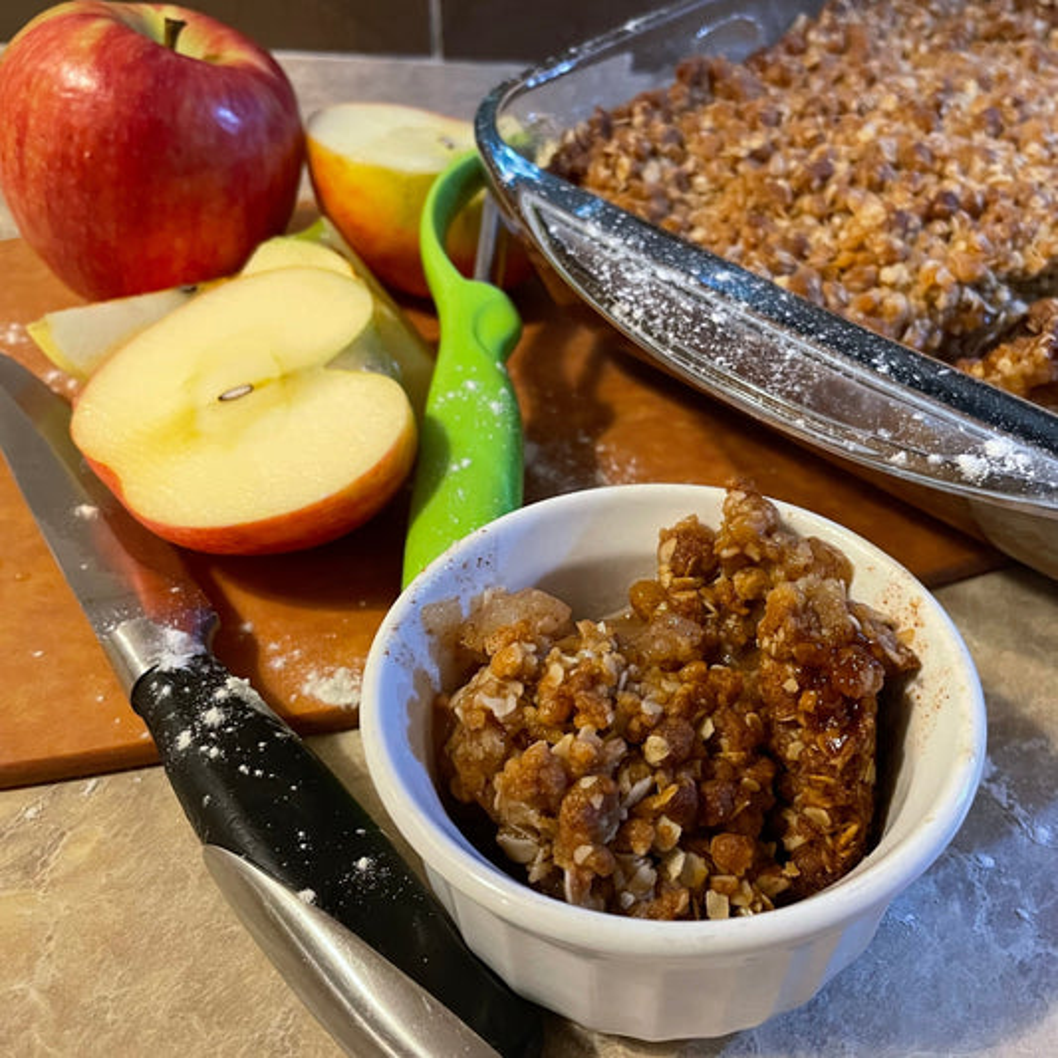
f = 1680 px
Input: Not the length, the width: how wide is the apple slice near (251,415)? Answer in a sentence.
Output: The breadth of the apple slice near (251,415) is about 2.7 in.
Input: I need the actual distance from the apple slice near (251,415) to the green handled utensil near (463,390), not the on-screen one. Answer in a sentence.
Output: The green handled utensil near (463,390) lies at a distance from the apple slice near (251,415) of about 1.8 in.
